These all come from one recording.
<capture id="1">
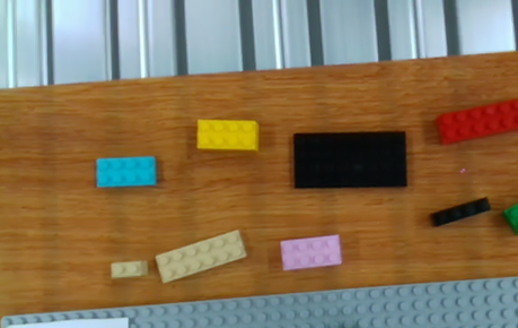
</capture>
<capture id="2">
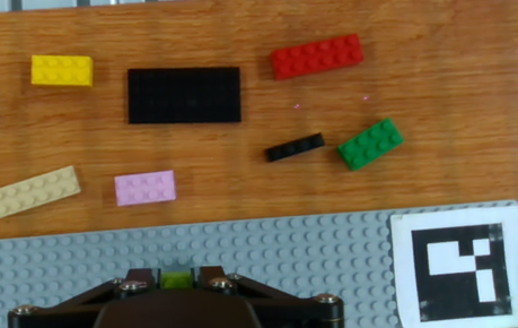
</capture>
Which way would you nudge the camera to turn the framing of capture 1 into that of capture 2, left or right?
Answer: right
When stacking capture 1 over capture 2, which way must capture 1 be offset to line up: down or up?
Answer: up
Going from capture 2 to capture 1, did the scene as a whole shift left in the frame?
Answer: no
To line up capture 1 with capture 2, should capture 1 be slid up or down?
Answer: up
